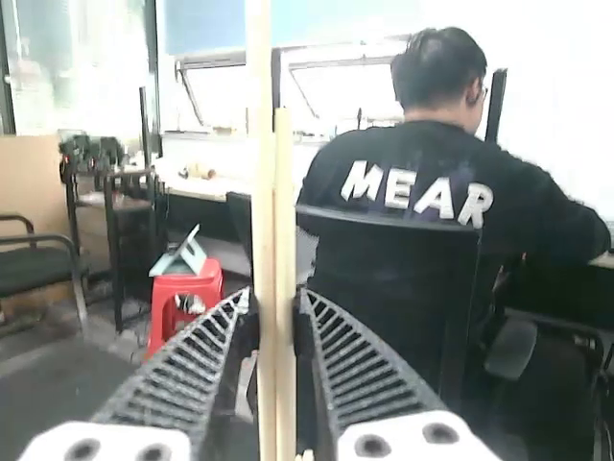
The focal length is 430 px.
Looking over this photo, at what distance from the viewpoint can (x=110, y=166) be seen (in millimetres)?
1834

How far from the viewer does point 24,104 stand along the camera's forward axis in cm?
216.4

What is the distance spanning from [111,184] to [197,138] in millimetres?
843

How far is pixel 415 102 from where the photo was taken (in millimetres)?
811

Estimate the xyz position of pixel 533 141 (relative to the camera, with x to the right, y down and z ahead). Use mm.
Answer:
(947, -338, 1781)

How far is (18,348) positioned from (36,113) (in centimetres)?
118.7

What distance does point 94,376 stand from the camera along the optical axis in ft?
1.755

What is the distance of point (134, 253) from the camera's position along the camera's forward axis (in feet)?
6.672

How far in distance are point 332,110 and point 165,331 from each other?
4.481 feet

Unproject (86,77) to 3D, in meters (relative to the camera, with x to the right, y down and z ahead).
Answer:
(-1.166, -0.801, 2.377)

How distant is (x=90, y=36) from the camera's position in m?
2.371

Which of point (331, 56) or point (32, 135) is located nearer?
point (32, 135)

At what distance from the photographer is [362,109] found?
2.212 metres

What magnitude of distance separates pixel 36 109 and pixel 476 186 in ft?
7.433

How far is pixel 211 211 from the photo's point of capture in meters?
2.065

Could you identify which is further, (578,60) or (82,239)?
(82,239)

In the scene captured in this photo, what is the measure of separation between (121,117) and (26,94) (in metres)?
0.484

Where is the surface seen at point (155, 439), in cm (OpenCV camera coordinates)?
(-2.4, 3.6, 7.3)

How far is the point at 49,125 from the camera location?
225.8 cm

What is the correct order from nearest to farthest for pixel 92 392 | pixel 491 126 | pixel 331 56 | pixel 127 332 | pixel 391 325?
pixel 92 392
pixel 391 325
pixel 491 126
pixel 127 332
pixel 331 56

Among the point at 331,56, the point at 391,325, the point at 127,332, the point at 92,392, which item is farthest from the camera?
the point at 331,56

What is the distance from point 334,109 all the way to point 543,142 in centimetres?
99.3
